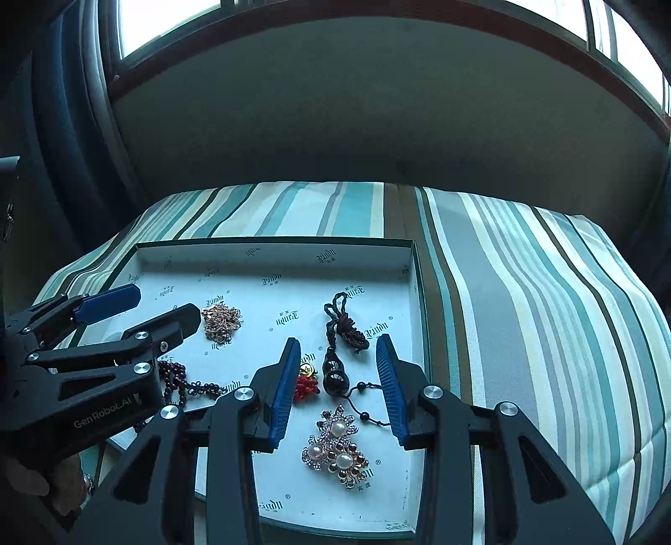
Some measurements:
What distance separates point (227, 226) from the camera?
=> roughly 314 mm
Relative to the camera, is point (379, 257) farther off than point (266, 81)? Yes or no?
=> no
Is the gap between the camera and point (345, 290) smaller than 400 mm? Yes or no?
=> yes
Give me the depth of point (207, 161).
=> roughly 627 mm
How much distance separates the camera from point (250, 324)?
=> roughly 205 mm
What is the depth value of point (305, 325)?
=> roughly 201 mm
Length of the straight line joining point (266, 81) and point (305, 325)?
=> roughly 587 mm
